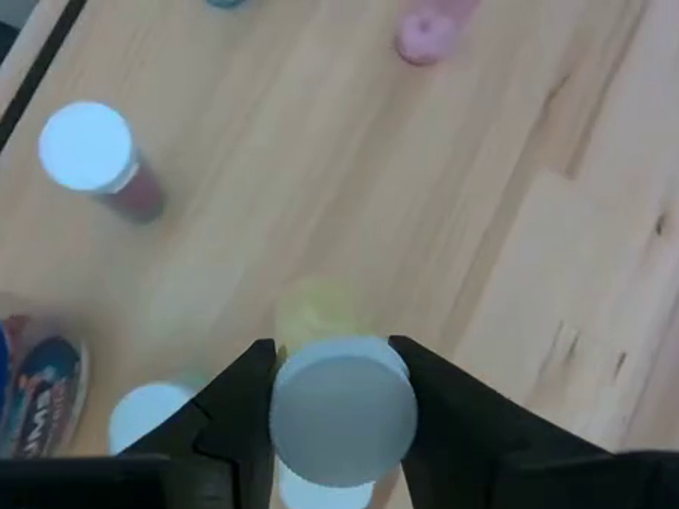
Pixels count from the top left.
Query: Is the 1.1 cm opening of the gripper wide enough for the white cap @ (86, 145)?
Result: Nope.
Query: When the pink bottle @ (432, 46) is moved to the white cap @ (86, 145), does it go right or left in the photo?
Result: Left.
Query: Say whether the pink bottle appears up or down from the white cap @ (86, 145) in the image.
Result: Up.
